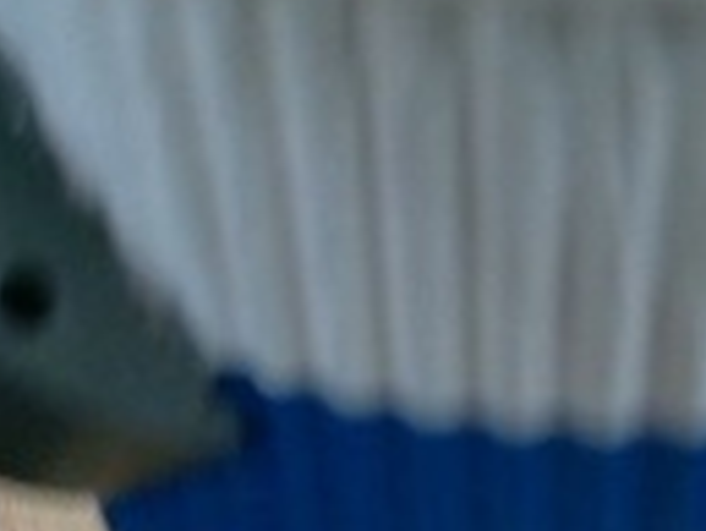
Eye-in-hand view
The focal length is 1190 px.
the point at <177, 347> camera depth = 57 millimeters
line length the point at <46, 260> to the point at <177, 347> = 7 millimeters
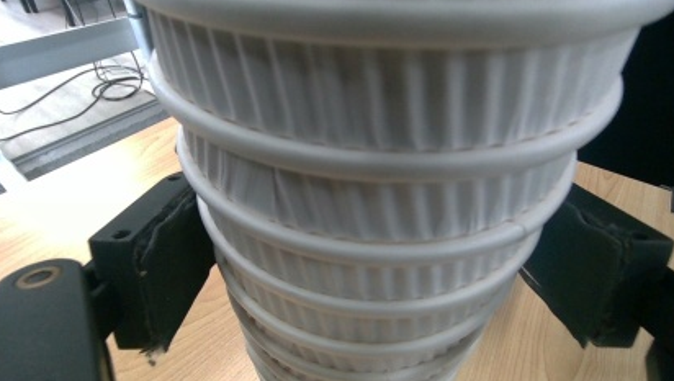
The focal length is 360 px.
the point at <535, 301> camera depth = 272 millimeters
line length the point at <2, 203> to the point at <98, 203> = 93 millimeters
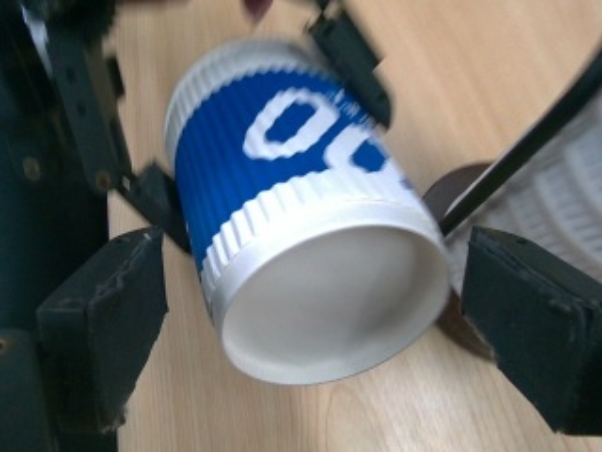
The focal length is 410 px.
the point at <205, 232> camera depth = 100 millimeters
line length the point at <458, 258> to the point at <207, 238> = 129 millimeters
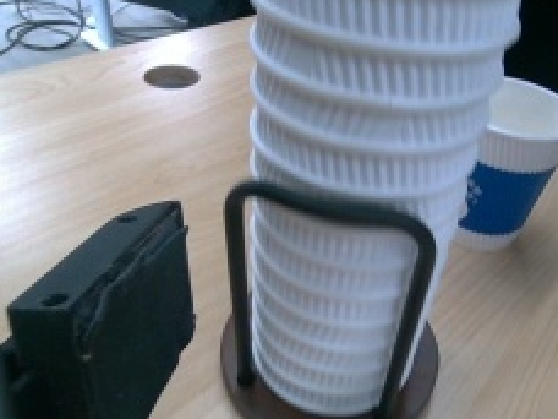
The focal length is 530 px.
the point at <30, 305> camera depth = 73 millimeters
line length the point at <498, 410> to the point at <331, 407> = 86 millimeters
